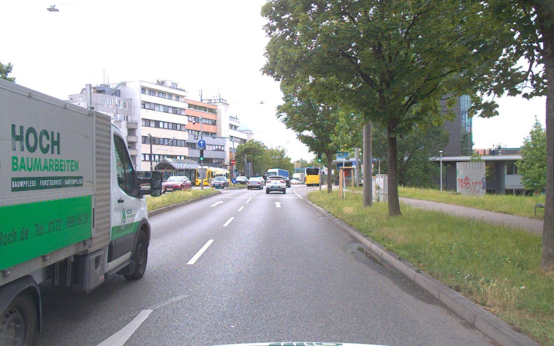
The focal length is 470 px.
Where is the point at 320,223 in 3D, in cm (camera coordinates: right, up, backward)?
(123, -161, -1487)

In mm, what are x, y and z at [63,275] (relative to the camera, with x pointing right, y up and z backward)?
(-1922, -886, -4096)

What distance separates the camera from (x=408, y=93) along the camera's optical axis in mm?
15001

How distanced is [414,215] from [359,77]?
4345 millimetres

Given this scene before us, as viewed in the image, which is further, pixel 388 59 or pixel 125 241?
pixel 388 59

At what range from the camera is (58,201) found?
3.79 meters

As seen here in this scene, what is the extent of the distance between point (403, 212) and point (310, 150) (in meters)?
17.6

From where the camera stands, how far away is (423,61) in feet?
36.7

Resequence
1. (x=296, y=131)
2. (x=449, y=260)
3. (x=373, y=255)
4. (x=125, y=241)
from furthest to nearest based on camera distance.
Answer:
(x=296, y=131) → (x=373, y=255) → (x=449, y=260) → (x=125, y=241)

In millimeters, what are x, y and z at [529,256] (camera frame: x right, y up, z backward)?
(3736, -1245, -7019)

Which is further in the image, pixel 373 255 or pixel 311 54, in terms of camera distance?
pixel 311 54

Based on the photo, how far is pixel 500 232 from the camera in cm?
978

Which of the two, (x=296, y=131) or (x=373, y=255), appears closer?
(x=373, y=255)

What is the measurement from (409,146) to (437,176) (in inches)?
204

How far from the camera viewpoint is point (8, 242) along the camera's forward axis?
3.06 meters

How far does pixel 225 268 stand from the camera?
301 inches

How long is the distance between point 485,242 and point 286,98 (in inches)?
959

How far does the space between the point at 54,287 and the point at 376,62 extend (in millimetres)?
11226

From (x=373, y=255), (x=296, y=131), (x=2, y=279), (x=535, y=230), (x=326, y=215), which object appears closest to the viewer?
(x=2, y=279)

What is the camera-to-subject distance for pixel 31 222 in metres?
3.31

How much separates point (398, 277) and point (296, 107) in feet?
82.1

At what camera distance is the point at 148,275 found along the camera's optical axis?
713 cm

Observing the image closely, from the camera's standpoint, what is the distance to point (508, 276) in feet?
19.5
